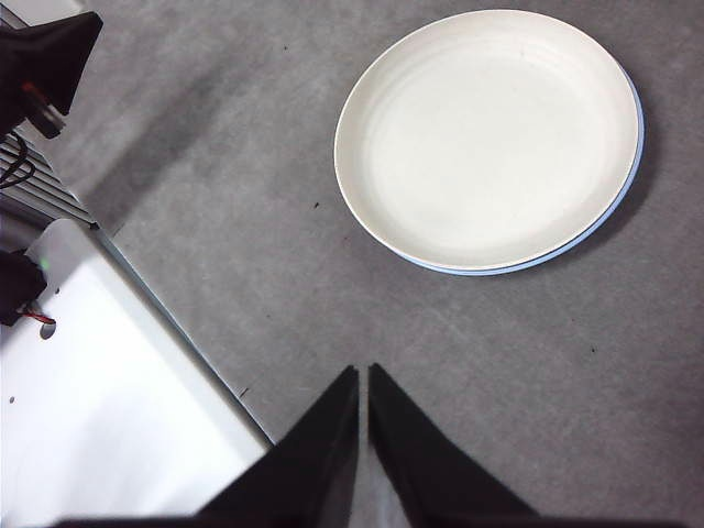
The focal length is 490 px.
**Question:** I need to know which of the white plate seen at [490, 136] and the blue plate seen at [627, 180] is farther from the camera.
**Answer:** the white plate

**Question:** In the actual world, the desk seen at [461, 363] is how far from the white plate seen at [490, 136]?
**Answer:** around 17 cm

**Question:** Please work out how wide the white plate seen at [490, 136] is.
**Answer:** around 20 cm

